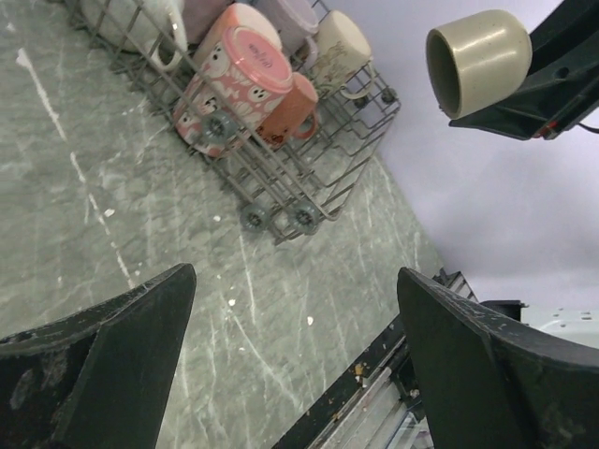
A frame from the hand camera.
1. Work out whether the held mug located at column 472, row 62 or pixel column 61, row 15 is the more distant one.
Pixel column 61, row 15.
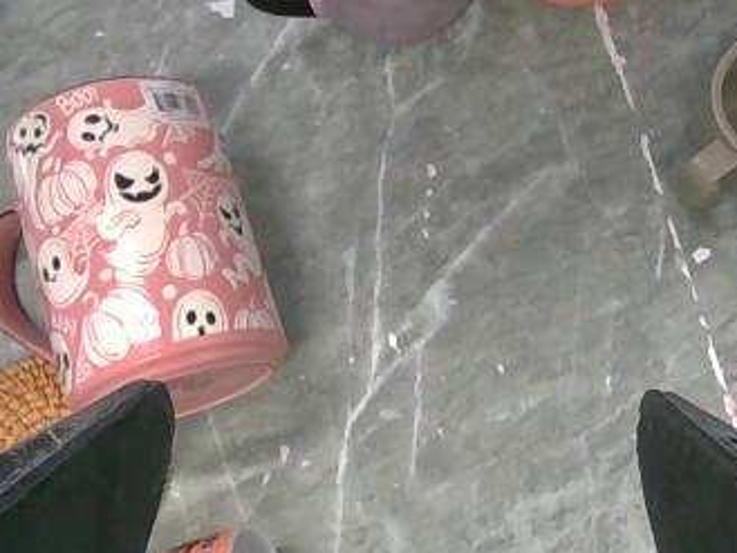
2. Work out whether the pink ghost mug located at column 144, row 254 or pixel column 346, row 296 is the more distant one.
Pixel column 346, row 296.
